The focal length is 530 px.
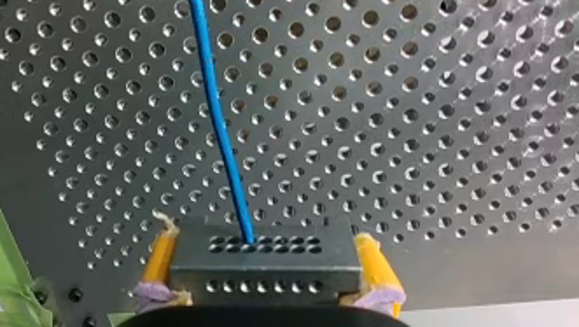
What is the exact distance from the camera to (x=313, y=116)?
0.32 meters

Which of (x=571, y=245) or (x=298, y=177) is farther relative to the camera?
(x=571, y=245)

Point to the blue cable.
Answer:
[214, 95]

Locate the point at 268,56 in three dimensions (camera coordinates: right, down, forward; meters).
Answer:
(-0.012, -0.060, 0.299)

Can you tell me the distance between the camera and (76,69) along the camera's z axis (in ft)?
1.00

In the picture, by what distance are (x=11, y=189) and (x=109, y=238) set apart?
0.07 meters

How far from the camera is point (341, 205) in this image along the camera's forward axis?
34.7 cm

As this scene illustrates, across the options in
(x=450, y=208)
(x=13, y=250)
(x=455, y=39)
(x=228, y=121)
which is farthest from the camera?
(x=13, y=250)

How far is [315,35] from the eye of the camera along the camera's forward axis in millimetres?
292

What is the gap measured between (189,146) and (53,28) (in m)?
0.10

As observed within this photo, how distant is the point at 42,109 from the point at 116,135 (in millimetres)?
46

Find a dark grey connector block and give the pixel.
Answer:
(263, 250)

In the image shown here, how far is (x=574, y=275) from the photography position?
1.217 ft

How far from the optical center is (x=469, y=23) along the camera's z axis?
0.29 m

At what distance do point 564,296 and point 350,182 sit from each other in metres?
0.18

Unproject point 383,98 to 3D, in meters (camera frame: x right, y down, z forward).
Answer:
(0.055, -0.037, 0.310)

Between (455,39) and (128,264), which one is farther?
(128,264)

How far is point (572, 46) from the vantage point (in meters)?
0.29

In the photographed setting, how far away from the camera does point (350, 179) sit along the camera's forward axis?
1.114 feet
